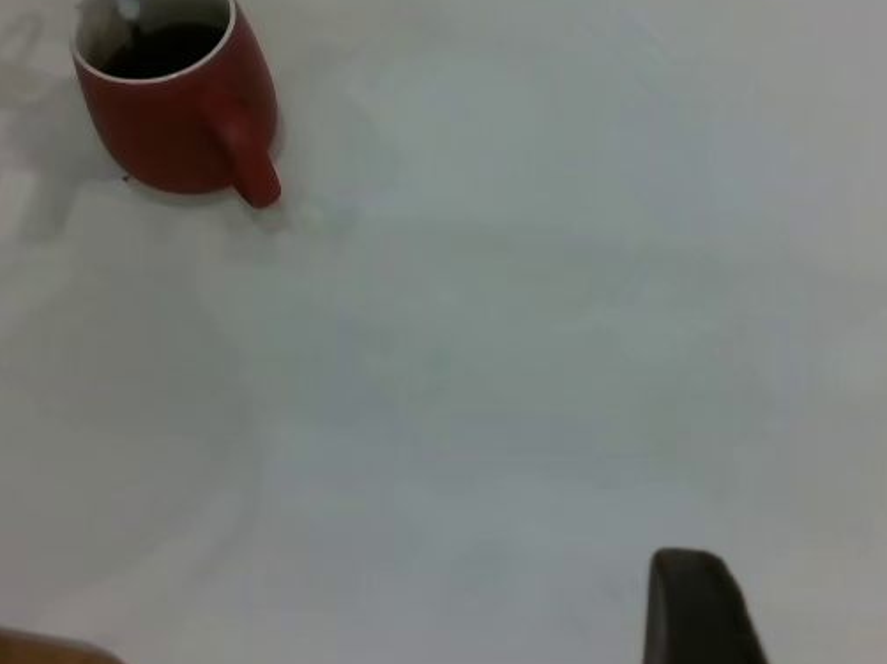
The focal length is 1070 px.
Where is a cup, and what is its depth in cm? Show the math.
Position in the image: (177, 115)
Opposite edges: (95, 130), (267, 65)
Apparent span = sqrt((267 - 95)**2 + (130 - 65)**2) = 184 px
Actual span ~ 9.5 cm
Distance from the camera = focal length * actual span / apparent span = 1070 * 9.5 / 184 = 55.2 cm
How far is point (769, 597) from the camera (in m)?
0.48
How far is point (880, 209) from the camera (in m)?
0.58
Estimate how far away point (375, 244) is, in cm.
57.4
